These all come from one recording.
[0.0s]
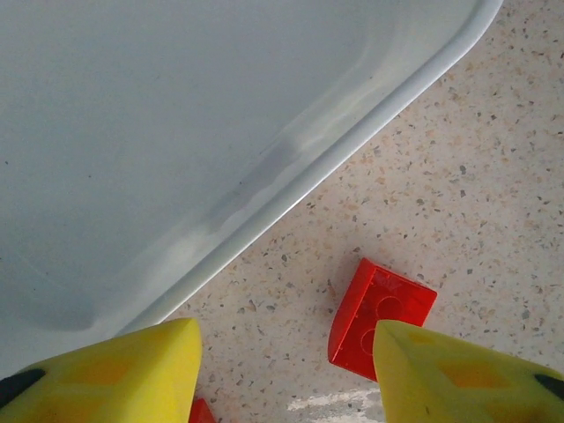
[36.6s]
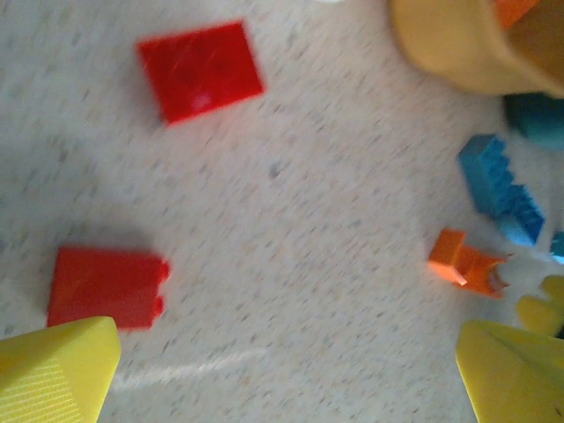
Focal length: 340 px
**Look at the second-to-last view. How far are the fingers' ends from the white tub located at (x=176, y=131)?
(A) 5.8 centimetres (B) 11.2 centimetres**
B

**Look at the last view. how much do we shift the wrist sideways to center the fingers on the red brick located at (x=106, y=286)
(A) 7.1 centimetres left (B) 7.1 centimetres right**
A

